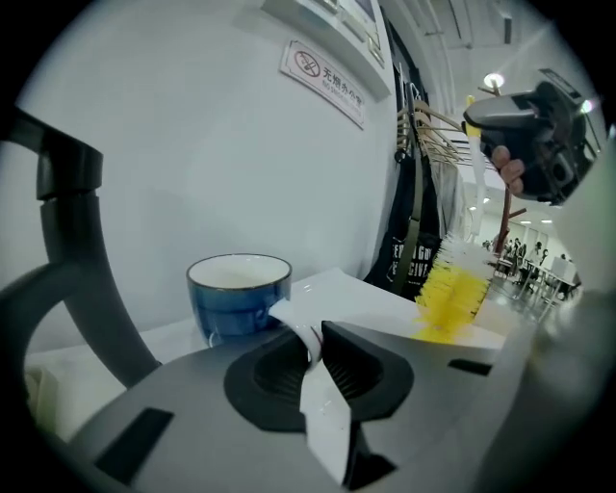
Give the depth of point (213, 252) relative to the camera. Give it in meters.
0.170m
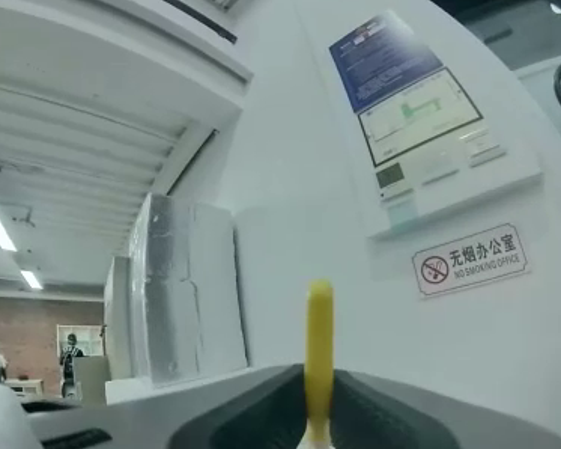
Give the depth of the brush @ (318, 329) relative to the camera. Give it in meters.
0.098m
